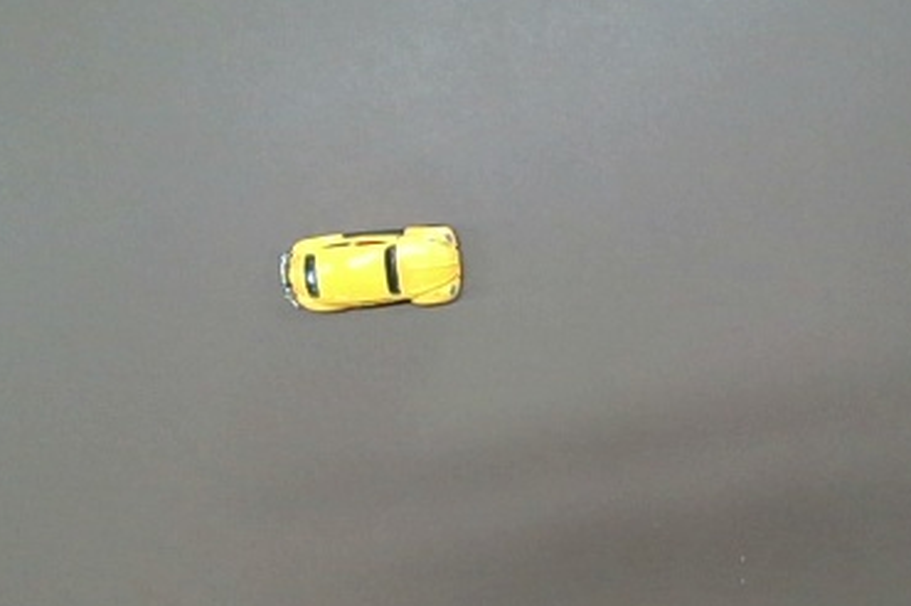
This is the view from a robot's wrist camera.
The yellow beetle car at (350, 269): how long, in cm?

10.9 centimeters

Set the gripper width for the yellow beetle car at (350, 269): how wide is it, in cm?

4.3 centimeters

How far does the yellow beetle car at (350, 269) lie from the point of view of this shot, in cm?

56.7 centimeters

